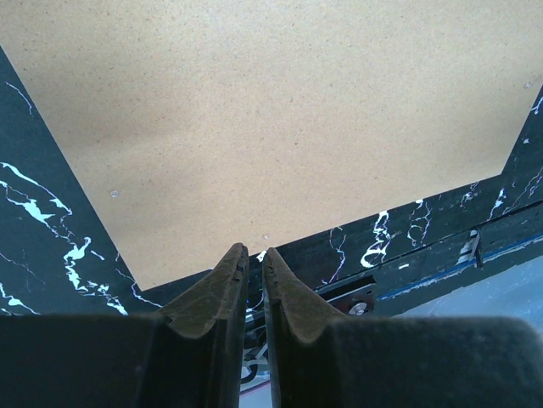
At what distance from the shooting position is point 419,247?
364 mm

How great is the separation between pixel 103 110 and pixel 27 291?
5.42 inches

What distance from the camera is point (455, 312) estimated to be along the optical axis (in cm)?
50.8

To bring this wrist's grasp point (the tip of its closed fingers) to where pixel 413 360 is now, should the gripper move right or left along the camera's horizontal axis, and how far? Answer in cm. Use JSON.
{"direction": "right", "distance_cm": 1.9}

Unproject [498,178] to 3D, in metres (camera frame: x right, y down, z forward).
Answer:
(0.200, -0.023, 0.327)

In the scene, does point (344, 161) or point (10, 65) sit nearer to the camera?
point (10, 65)

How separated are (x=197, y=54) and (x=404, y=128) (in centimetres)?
14.5

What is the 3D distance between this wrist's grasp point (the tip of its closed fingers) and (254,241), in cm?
11.6

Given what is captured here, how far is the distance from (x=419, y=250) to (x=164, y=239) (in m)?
0.26

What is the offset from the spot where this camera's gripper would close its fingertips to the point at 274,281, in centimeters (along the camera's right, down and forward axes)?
(0.8, 0.2, -4.7)

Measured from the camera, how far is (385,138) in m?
0.24

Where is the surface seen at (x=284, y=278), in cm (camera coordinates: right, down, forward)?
(0.4, 2.1, 10.4)

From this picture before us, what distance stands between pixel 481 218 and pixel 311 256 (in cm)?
18.5

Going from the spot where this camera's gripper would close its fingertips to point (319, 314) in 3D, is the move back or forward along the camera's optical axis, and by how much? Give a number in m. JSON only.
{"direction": "back", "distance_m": 0.070}

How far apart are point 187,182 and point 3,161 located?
3.52 inches

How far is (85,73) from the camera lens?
6.08 inches

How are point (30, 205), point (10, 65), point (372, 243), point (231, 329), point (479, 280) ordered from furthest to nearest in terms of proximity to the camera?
1. point (479, 280)
2. point (372, 243)
3. point (30, 205)
4. point (10, 65)
5. point (231, 329)

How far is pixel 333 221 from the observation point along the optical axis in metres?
0.28

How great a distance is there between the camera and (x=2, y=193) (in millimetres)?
178

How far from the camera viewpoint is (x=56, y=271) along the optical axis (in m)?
0.22

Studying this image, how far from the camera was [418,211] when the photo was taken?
1.043 ft

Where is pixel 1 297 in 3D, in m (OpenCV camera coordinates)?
(-0.169, 0.058, 0.221)

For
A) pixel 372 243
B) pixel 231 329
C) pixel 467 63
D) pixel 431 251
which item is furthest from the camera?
pixel 431 251

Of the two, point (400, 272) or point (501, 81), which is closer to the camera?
point (501, 81)

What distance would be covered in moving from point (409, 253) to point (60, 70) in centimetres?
32.7

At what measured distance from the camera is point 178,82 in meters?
0.17
